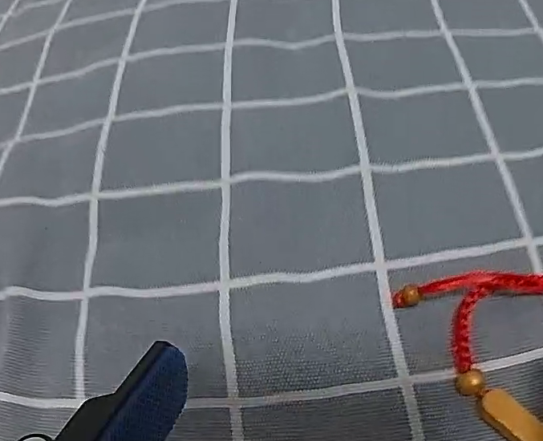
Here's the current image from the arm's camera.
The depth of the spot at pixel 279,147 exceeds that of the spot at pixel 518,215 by 27 mm.
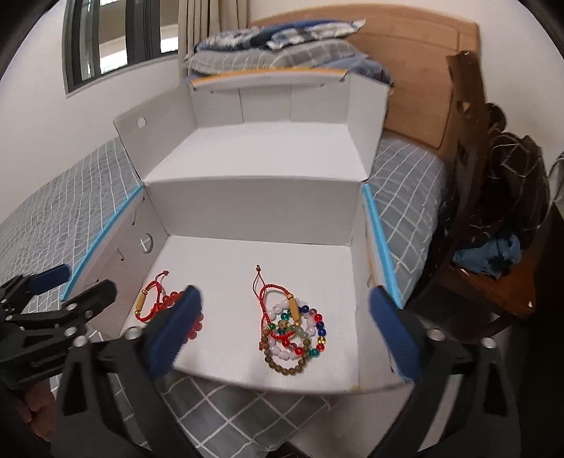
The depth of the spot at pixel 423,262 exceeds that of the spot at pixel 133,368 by 306 mm.
